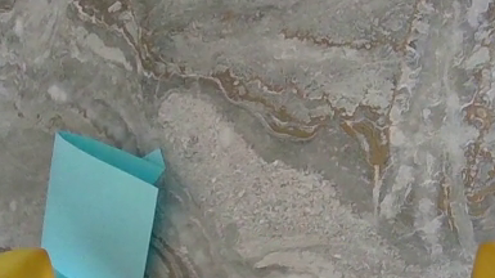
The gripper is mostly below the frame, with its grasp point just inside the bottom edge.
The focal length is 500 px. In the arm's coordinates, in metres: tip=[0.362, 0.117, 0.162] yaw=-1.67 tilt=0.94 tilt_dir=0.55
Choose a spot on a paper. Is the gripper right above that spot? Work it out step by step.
Paper: at (100, 201)
Where the gripper would land: (493, 234)
Gap right in the picture ≈ -0.238 m
Gap up in the picture ≈ 0.021 m
Picture right, in the arm's axes = (cos(yaw), sin(yaw)) = (cos(-1.67), sin(-1.67)) = (-0.099, -0.995)
Picture up, in the arm's axes = (-sin(yaw), cos(yaw)) = (0.995, -0.099)
Move = gap right × picture right + gap up × picture up = -0.238 × (-0.099, -0.995) + 0.021 × (0.995, -0.099) = (0.044, 0.235) m
Goal = tip + move = (0.362, 0.117) + (0.044, 0.235) = (0.406, 0.352) m
Length of the move = √(0.044² + 0.235²) = 0.239 m
Lined up (within 0.02 m)? 0.239 ≥ 0.02, so no
